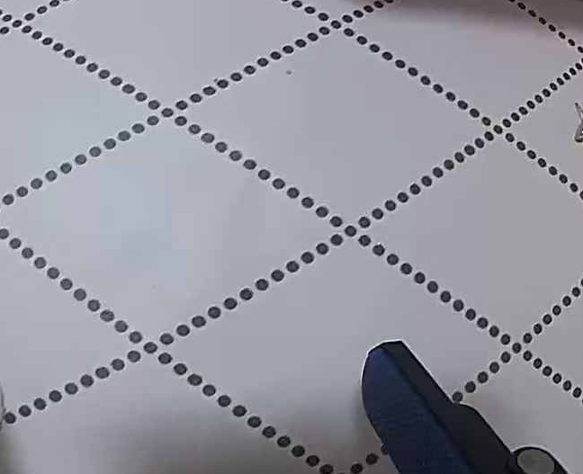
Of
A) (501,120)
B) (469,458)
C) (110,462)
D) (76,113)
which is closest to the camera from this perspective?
(469,458)

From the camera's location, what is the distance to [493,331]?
156 millimetres

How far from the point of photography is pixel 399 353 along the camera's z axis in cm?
11.7

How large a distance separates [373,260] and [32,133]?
0.106 meters

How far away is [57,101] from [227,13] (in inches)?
2.44

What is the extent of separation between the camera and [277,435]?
0.140m

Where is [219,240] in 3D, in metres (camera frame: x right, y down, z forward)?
(-0.019, 0.001, 0.150)

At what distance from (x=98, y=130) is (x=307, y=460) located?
11.1 cm

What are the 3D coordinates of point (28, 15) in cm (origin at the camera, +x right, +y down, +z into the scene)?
(-8.5, -7.4, 15.8)

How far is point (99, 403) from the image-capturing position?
135 millimetres

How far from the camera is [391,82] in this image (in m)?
0.170

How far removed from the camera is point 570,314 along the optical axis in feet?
0.528

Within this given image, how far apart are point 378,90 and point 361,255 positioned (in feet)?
0.172

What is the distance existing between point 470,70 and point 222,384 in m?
0.127

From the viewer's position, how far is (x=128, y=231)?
5.78 inches

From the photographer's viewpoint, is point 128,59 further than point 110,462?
Yes

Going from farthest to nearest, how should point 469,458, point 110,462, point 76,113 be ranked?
point 76,113, point 110,462, point 469,458

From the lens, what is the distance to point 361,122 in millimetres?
165

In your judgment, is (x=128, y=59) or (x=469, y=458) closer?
(x=469, y=458)

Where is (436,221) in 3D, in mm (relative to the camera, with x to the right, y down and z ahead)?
(44, -4, 161)

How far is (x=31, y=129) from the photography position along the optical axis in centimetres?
14.9

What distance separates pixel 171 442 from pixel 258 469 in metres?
0.024

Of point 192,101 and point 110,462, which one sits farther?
point 192,101
